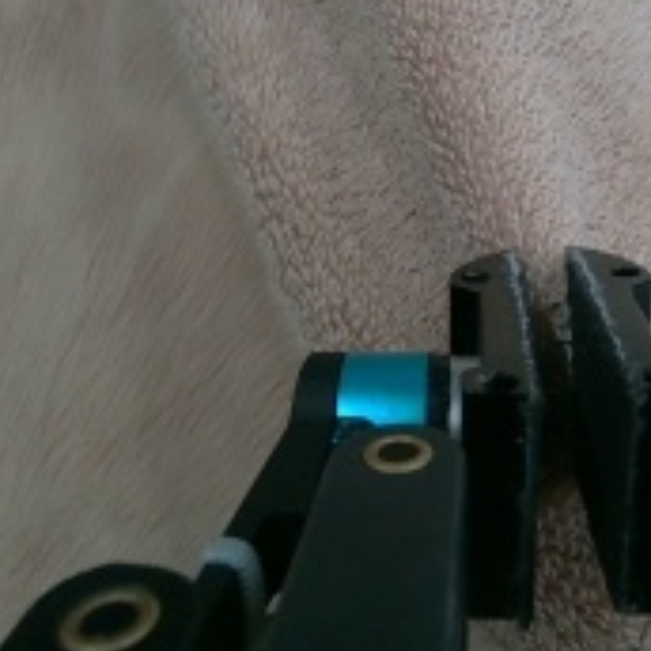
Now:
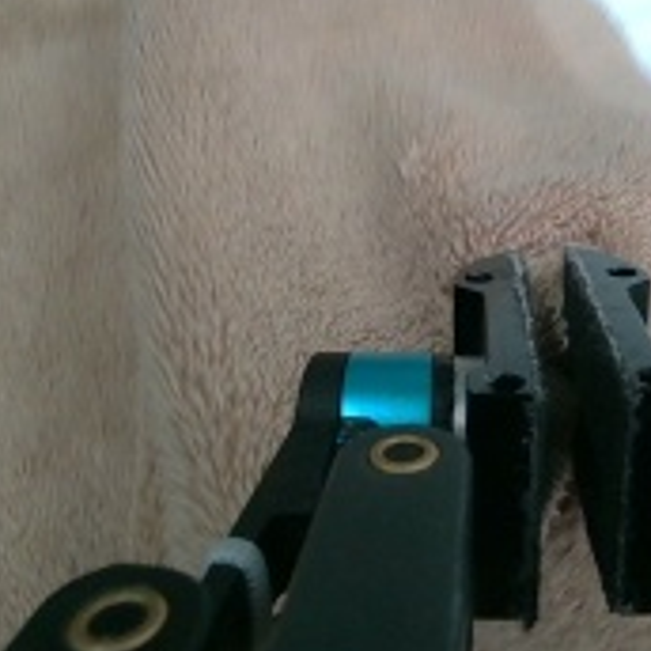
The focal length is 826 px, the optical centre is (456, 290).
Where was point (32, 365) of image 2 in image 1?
[42, 450]
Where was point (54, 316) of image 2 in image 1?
[69, 395]
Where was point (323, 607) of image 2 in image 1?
on the gripper
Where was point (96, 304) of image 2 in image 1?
[114, 385]
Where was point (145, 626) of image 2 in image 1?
on the gripper
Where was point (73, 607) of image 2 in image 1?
on the gripper
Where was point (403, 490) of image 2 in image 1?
on the gripper
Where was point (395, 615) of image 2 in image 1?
on the gripper
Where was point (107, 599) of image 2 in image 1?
on the gripper
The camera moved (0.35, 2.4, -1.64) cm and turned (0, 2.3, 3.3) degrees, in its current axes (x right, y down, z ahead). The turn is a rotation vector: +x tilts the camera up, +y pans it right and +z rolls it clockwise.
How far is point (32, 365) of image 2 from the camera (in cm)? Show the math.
In image 1: (42, 450)
Lens distortion: small
Corrected for the turn = (42, 450) rotated by (0, -2.3, -3.3) degrees = (10, 478)
Parallax in y = 478 − 365 = 113 px
Pixels from centre = 478 − 290 = 188 px
Depth = (focal length × move down − pixels from centre × move ahead) / parallax = (826 × 2.4 − 188 × (-1.64)) / 113 = (1982.4 − (-308.32)) / 113 = 2290.72 / 113 = 20.3 cm
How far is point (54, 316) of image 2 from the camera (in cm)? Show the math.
In image 1: (69, 395)
Lens distortion: small
Corrected for the turn = (69, 395) rotated by (0, -2.3, -3.3) degrees = (35, 421)
Parallax in y = 421 − 316 = 105 px
Pixels from centre = 421 − 290 = 131 px
Depth = (focal length × move down − pixels from centre × move ahead) / parallax = (826 × 2.4 − 131 × (-1.64)) / 105 = (1982.4 − (-214.84)) / 105 = 2197.24 / 105 = 20.9 cm
